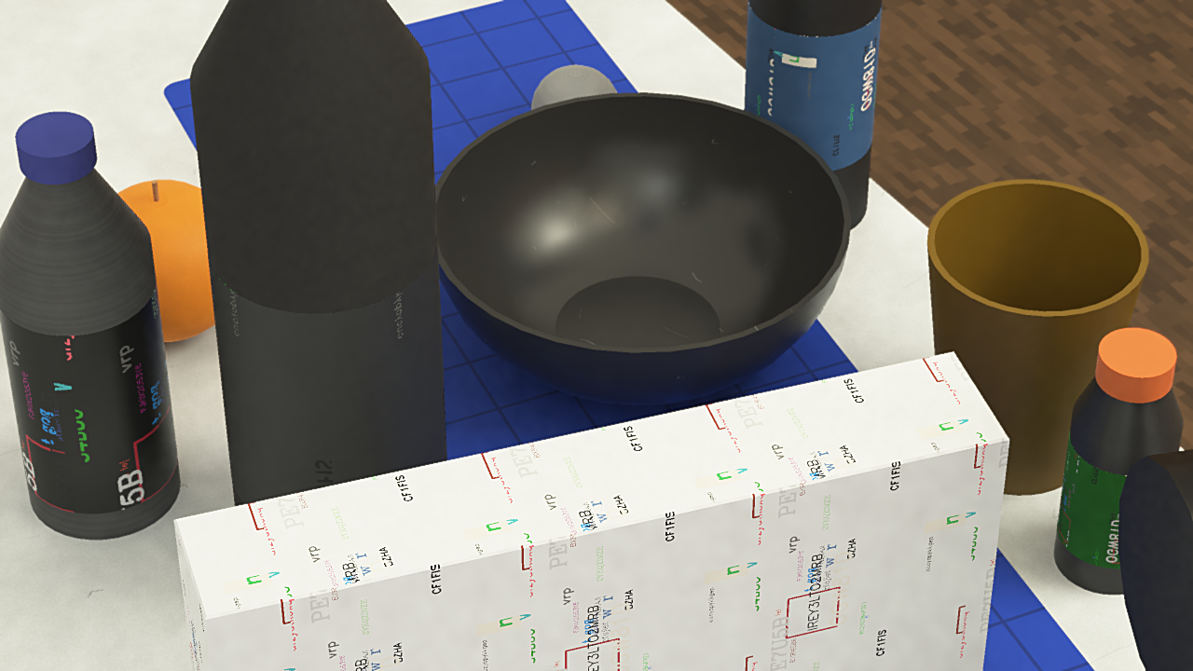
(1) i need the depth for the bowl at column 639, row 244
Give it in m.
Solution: 1.39
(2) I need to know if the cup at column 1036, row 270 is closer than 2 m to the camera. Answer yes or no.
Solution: Yes.
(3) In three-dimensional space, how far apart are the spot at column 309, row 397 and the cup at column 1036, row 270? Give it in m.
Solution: 0.33
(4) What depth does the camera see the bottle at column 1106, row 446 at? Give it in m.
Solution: 1.18
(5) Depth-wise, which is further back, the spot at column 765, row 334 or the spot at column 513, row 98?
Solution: spot at column 513, row 98
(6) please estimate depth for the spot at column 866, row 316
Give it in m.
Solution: 1.37
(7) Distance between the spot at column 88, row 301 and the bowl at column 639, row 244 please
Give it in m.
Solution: 0.31
